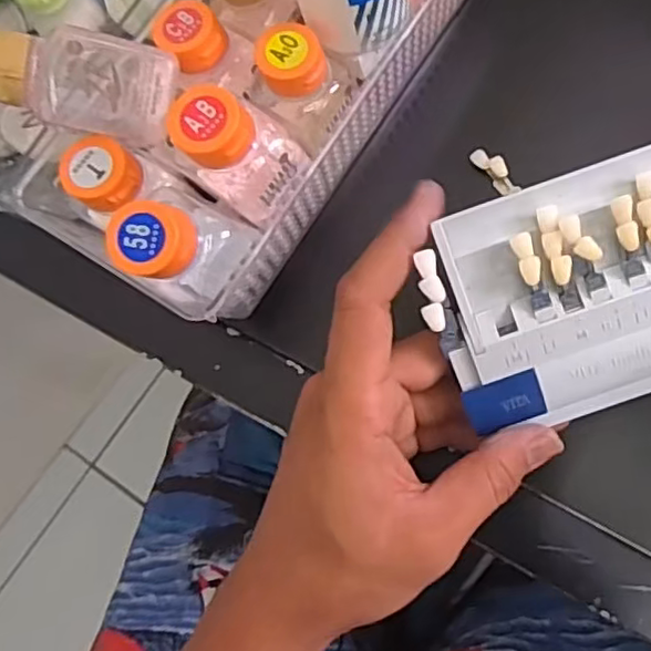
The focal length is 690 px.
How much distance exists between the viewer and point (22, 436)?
3.295 feet

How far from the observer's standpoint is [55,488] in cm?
106.9

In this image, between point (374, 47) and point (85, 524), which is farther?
point (85, 524)

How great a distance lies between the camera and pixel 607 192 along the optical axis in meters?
0.245

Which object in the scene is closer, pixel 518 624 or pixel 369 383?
pixel 369 383

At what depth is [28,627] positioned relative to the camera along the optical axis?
3.493 ft

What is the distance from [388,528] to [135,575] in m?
0.274

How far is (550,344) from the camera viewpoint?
0.267 metres

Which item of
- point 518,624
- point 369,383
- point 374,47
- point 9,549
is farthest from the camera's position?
point 9,549

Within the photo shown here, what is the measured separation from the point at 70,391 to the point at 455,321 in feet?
2.814

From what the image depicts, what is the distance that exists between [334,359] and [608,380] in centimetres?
11.3

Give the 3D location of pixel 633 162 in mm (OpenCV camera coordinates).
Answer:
(118, -63, 244)

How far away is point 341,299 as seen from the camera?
0.850ft

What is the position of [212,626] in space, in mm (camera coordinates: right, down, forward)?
(-41, 119, 302)

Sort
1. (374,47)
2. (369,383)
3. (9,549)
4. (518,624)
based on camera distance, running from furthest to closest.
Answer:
1. (9,549)
2. (518,624)
3. (374,47)
4. (369,383)

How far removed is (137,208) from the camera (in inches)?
10.97

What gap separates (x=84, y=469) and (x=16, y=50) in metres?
0.868

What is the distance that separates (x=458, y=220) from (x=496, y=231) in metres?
0.015

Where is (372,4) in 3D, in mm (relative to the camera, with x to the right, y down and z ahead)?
(22, -140, 293)

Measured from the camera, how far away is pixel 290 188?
31.8 cm

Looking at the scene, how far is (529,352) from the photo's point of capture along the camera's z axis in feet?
0.882

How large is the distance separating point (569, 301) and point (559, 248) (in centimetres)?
2.5

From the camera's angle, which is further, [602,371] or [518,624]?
[518,624]
